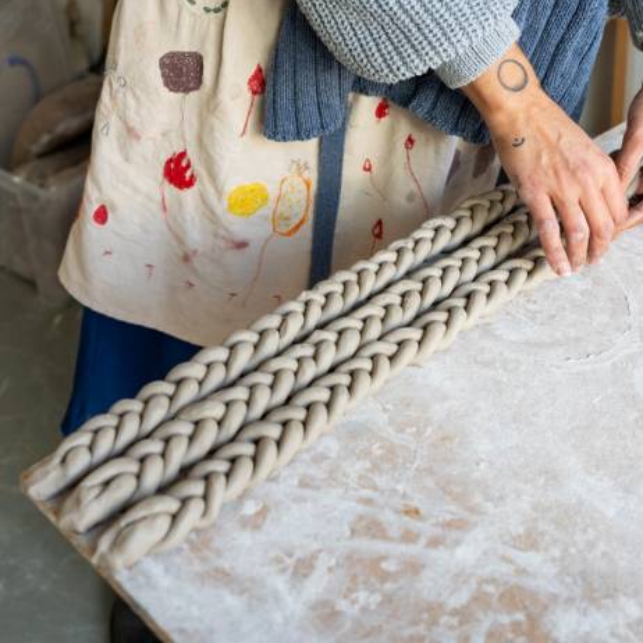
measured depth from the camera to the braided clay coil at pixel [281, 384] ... 4.0 feet
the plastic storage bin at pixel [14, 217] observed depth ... 9.3 feet
